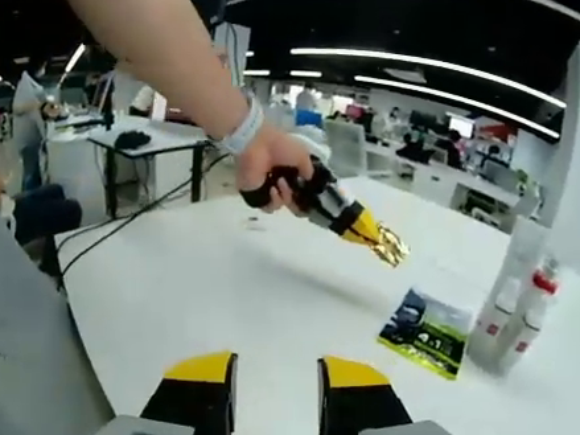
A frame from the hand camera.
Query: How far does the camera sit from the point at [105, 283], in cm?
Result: Approximately 30.6 centimeters
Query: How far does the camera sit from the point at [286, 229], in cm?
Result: Approximately 56.2 centimeters
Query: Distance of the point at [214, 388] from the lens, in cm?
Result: Approximately 7.6 centimeters
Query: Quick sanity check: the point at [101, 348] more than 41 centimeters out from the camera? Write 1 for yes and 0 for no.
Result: 0
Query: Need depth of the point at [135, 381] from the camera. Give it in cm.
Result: Approximately 19.4 centimeters
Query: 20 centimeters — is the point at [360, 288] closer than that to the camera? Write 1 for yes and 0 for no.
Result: 0
